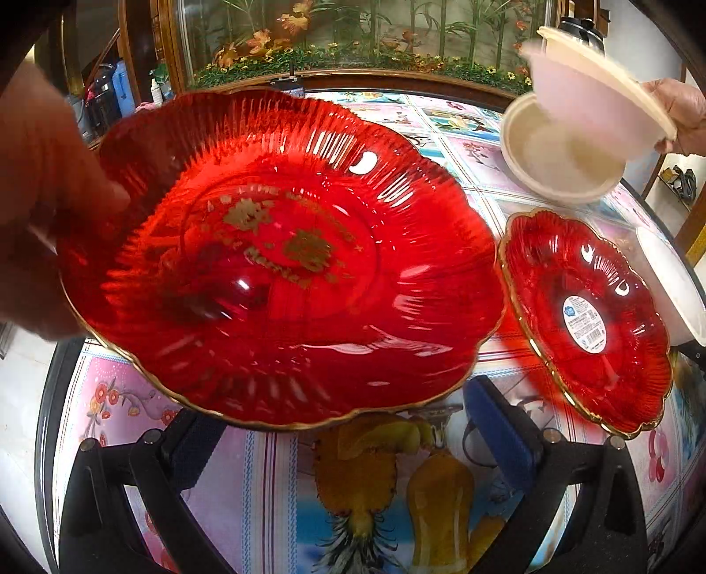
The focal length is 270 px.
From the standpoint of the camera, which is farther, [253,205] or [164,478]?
[253,205]

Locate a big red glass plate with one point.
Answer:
(282, 264)

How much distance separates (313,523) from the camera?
78mm

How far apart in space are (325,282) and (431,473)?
4.30 inches

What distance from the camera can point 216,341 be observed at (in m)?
0.118

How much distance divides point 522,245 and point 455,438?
0.125 meters

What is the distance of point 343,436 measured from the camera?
0.101 metres

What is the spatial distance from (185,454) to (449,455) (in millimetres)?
100

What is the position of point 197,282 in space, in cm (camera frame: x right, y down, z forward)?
(-9.2, -0.9, 14.3)

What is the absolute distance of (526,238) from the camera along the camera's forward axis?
0.151 metres

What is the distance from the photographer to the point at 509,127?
22.0 cm

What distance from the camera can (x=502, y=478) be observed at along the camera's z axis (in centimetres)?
8.6

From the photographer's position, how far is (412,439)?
0.329 feet

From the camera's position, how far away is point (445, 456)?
0.311 feet

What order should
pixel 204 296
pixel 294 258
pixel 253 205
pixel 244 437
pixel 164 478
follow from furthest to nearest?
1. pixel 253 205
2. pixel 294 258
3. pixel 204 296
4. pixel 244 437
5. pixel 164 478

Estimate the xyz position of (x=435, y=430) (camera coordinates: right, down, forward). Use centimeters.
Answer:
(3.5, 5.6, 10.2)

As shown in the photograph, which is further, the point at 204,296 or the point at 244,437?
the point at 204,296

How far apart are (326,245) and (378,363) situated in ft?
0.273
